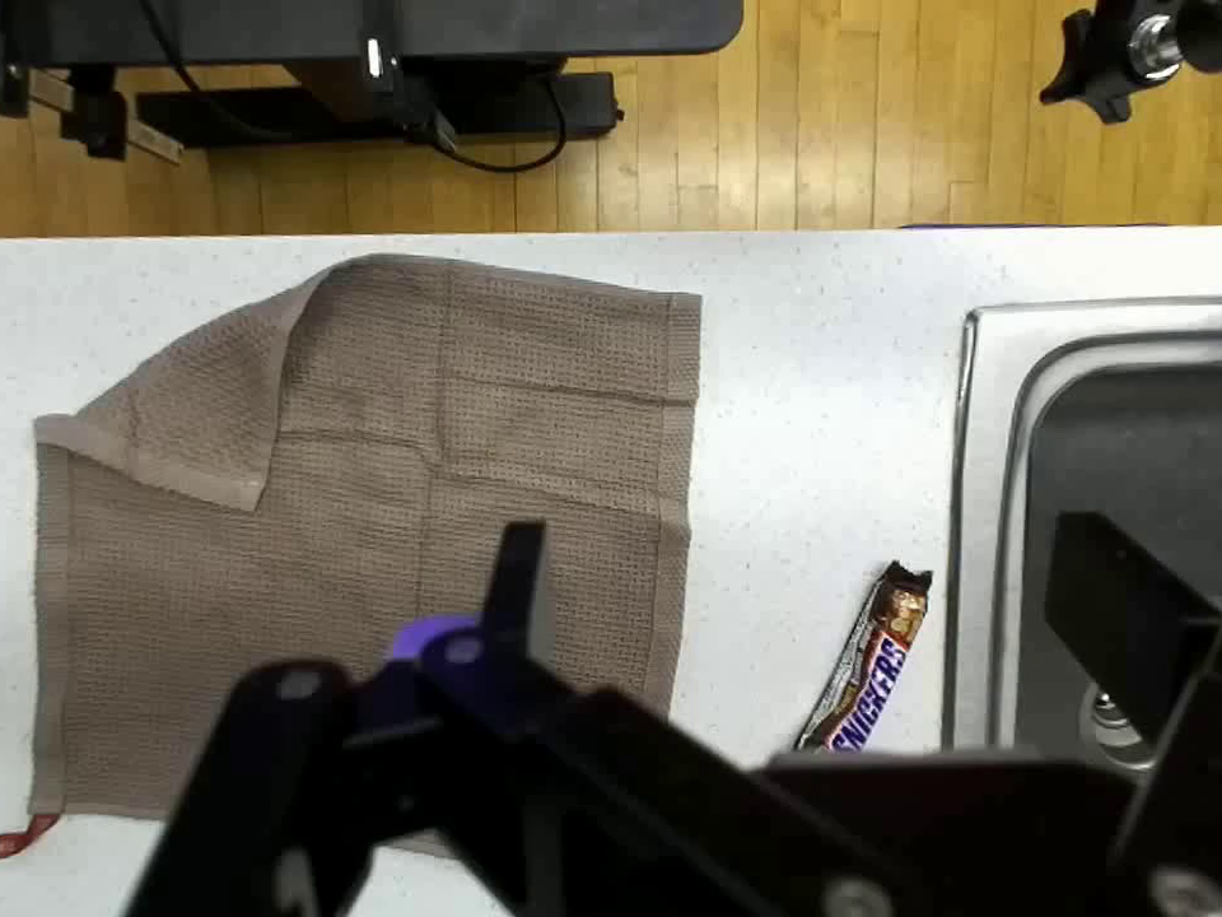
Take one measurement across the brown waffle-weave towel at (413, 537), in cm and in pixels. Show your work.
Actual size ≈ 34.8 cm
Edge pixels: (38, 533), (688, 540)
Size in the image = √((688 - 38)² + (540 - 533)²) = 650 px
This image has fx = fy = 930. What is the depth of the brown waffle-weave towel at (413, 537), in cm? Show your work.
Distance = focal length × actual size / size in the image = 930 × 34.8 / 650 = 49.8 cm
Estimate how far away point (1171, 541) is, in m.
0.62
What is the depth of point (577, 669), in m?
0.53
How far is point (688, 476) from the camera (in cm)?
52.3
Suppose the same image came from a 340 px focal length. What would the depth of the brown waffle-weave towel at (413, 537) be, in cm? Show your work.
Distance = focal length × actual size / size in the image = 340 × 34.8 / 650 = 18.2 cm
